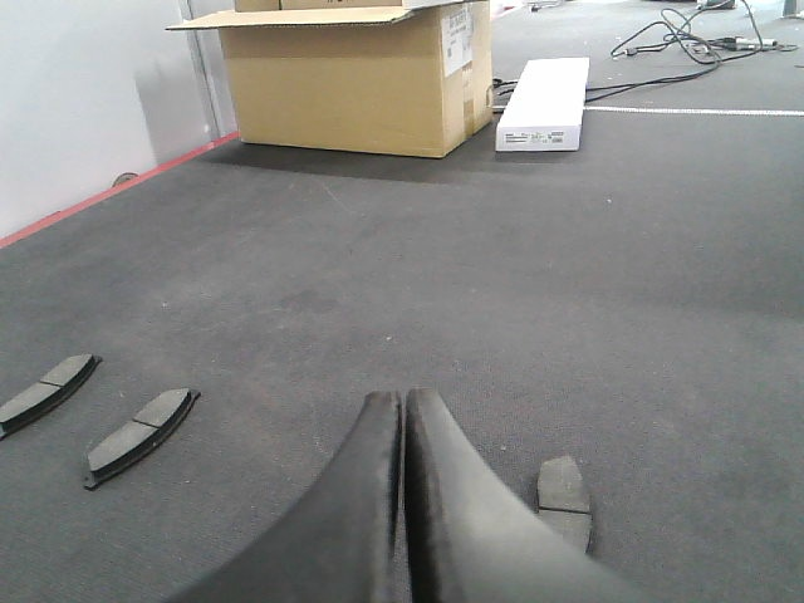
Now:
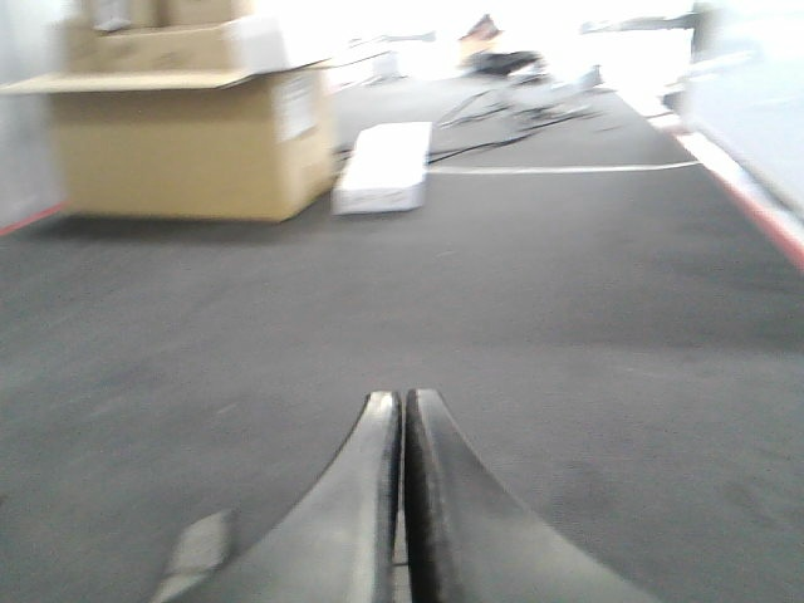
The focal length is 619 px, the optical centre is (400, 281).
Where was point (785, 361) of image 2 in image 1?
out of view
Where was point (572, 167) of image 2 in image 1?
[760, 110]
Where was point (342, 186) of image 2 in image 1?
[499, 123]
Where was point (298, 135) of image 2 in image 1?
[458, 69]
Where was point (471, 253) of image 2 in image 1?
[637, 201]
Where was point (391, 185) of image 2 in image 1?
[553, 124]
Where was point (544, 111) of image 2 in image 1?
[731, 41]
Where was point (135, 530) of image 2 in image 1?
[310, 438]
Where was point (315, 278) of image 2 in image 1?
[471, 218]
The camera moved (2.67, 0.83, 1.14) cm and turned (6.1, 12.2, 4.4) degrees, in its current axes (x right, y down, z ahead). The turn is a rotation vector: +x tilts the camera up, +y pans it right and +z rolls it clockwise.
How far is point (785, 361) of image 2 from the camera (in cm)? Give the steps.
In image 1: out of view, so can't triangulate
Estimated depth ≈ 58.9 cm
